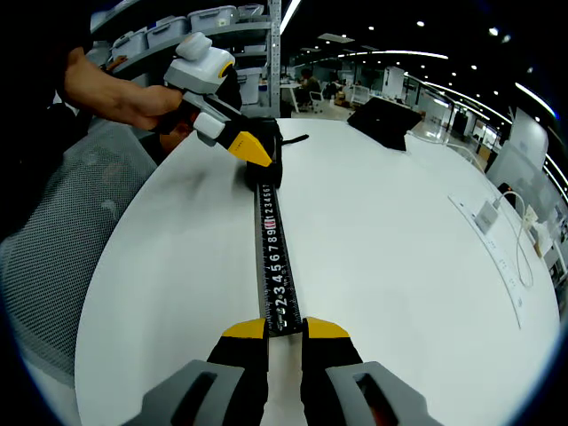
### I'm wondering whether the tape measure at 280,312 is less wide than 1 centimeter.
No.

